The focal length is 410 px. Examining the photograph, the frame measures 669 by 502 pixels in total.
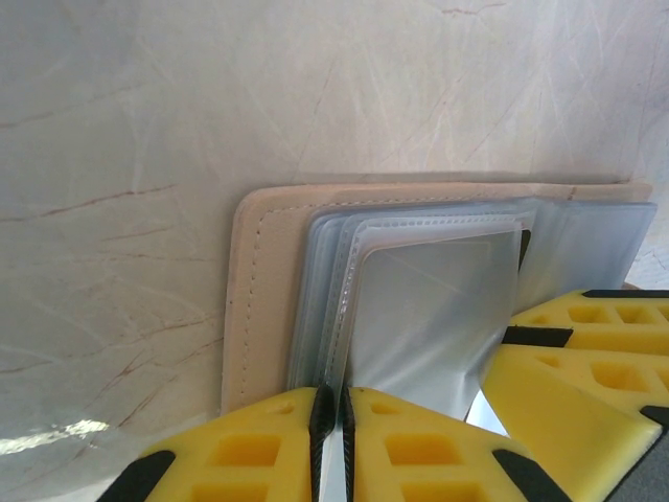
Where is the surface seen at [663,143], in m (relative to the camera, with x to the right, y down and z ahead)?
(0.125, -0.041, 0.152)

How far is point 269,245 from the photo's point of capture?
74 millimetres

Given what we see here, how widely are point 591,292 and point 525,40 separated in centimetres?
8.7

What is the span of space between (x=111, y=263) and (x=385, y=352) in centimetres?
6.4

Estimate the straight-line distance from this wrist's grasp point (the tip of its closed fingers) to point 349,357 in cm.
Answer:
1.2

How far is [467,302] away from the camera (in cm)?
10.8

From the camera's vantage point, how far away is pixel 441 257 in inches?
3.83

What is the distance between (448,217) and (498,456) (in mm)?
51

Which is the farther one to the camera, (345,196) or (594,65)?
(594,65)

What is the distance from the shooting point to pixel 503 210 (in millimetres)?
106

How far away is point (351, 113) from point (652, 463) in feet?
0.300

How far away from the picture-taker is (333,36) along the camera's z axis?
0.064 meters

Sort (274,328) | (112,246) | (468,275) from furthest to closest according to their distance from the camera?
1. (468,275)
2. (274,328)
3. (112,246)

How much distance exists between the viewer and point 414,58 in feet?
0.242

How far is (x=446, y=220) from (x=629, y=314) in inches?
2.87

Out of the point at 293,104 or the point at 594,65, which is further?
the point at 594,65

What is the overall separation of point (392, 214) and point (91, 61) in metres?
0.057

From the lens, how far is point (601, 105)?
0.380ft

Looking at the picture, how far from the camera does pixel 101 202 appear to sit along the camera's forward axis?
5.7 centimetres

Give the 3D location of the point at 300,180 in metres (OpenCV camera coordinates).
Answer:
(-0.005, -0.013, 0.073)

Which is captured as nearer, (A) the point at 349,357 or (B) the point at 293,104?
(B) the point at 293,104

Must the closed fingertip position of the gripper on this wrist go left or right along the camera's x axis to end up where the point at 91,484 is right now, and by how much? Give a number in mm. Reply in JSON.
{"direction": "left", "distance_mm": 47}

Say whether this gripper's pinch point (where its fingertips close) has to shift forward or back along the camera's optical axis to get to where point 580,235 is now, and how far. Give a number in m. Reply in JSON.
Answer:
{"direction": "forward", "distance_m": 0.044}

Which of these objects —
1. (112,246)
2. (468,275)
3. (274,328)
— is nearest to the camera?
(112,246)

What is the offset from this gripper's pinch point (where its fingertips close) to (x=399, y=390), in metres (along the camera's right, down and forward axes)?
(0.018, 0.001, 0.016)

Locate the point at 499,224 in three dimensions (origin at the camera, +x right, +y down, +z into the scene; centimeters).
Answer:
(4.4, -0.7, 10.6)

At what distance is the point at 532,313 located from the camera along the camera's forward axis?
0.412ft
